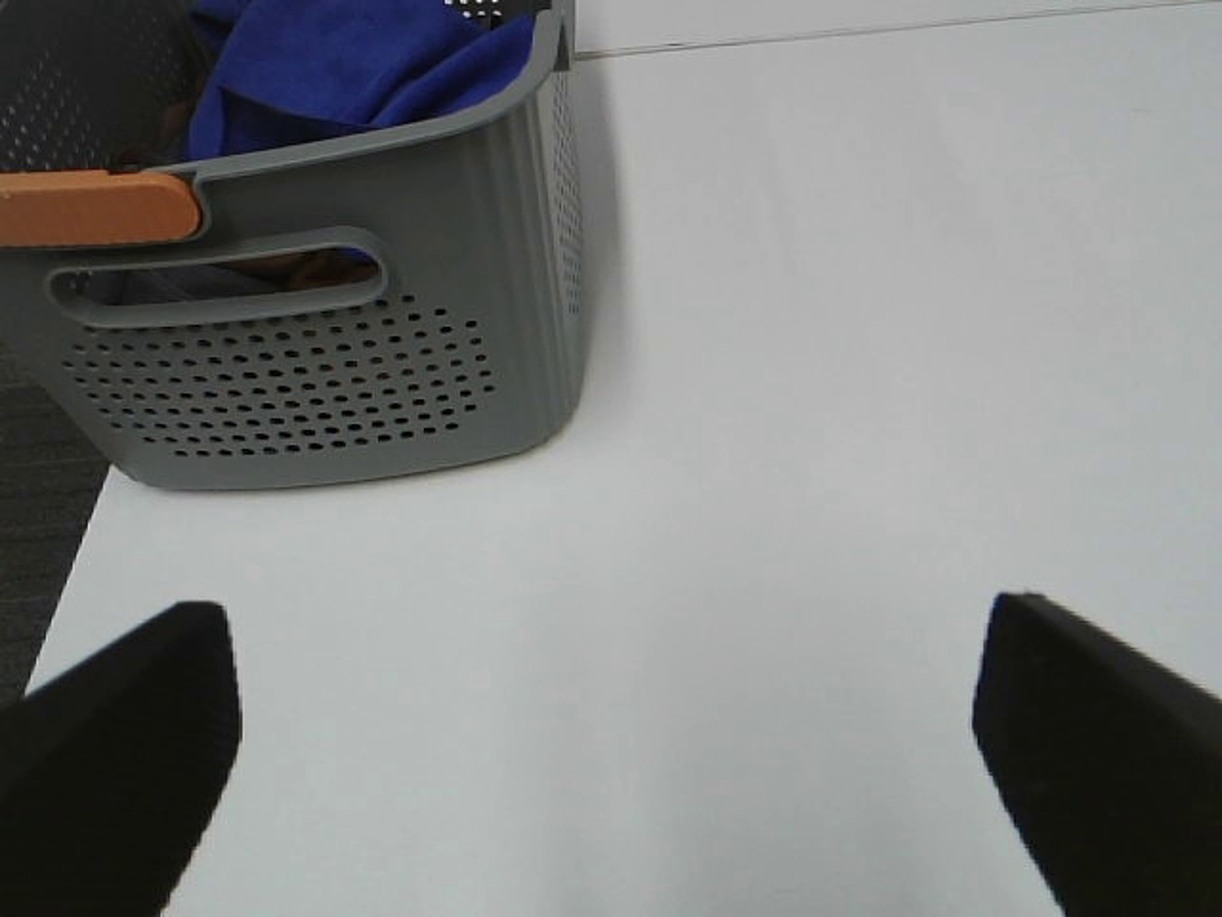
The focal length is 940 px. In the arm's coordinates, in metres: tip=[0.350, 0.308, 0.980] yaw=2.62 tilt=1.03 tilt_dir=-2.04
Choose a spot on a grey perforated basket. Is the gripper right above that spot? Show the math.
Grey perforated basket: at (287, 383)
Going straight down, the gripper lands: below the picture
Gap right in the picture ≈ -0.143 m
Gap up in the picture ≈ 0.202 m
Picture right, in the arm's axes = (cos(yaw), sin(yaw)) = (cos(2.62), sin(2.62)) = (-0.867, 0.498)
Picture up, in the arm's axes = (-sin(yaw), cos(yaw)) = (-0.498, -0.867)
Move = gap right · picture right + gap up · picture up = -0.143 · (-0.867, 0.498) + 0.202 · (-0.498, -0.867) = (0.023, -0.246) m
Goal = tip + move = (0.350, 0.308) + (0.023, -0.246) = (0.373, 0.062) m
Distance to move = √(0.023² + (-0.246)²) = 0.247 m
Lined up (within 0.02 m)? 0.247 ≥ 0.02, so no
